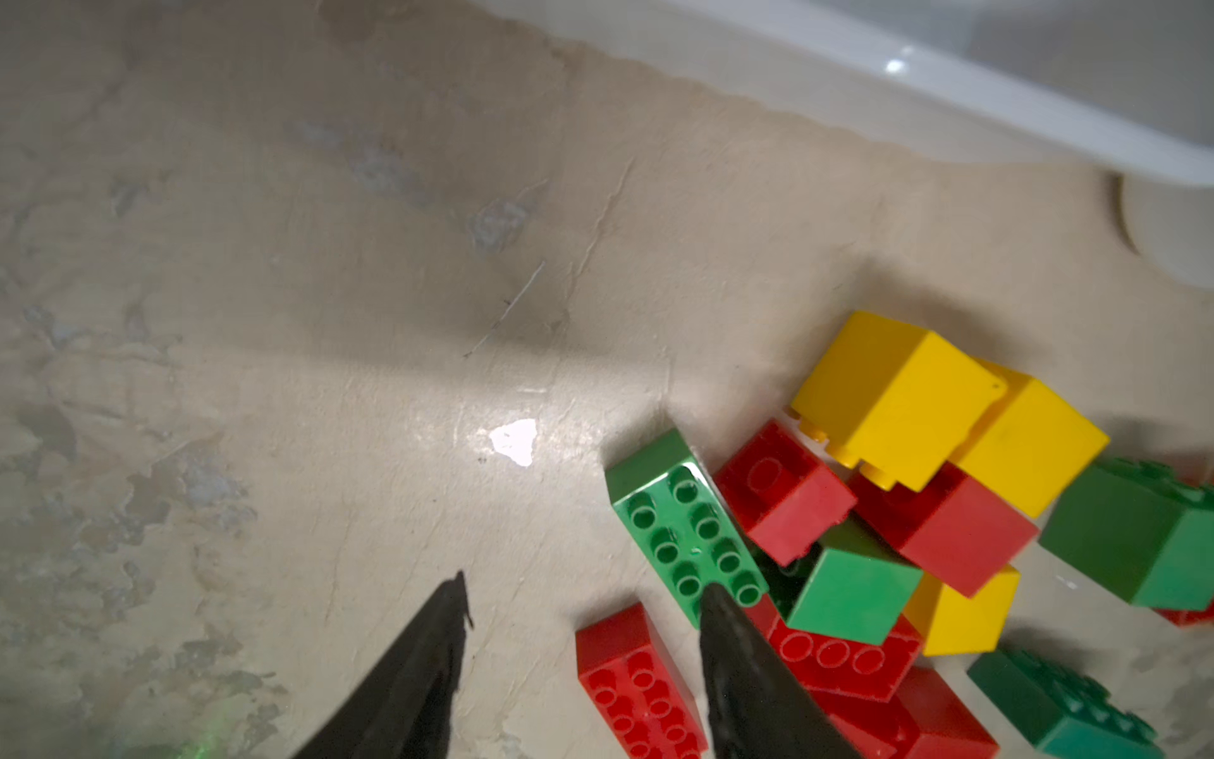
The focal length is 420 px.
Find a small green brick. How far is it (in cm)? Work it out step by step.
Position in the image: (659, 488)
Edges: (647, 557), (724, 510)
Size in pixels = √((724 - 647)² + (557 - 510)²) = 90 px
True size ≈ 3.0 cm
Distance from the camera = focal length · true size / size in pixels = 420 · 3.0 / 90 = 14.0 cm
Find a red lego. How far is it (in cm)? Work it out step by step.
Position in the image: (790, 499)
Edges: (744, 531), (818, 458)
Size in pixels = √((818 - 744)² + (531 - 458)²) = 104 px
True size ≈ 3.2 cm
Distance from the camera = focal length · true size / size in pixels = 420 · 3.2 / 104 = 12.9 cm
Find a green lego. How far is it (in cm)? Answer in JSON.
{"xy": [1051, 702], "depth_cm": 17.6}
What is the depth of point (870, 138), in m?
0.13
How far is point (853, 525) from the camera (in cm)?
15.5
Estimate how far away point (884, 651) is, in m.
0.17
